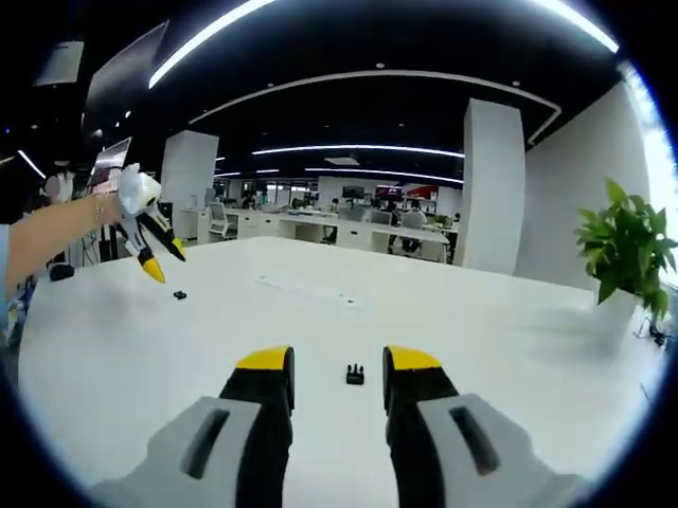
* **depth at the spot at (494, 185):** 2.06 meters.
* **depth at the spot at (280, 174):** 4.57 meters.
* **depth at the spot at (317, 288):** 0.51 meters.
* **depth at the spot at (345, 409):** 0.18 meters.
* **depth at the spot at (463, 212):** 2.58 meters.
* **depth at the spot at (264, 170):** 4.63 meters.
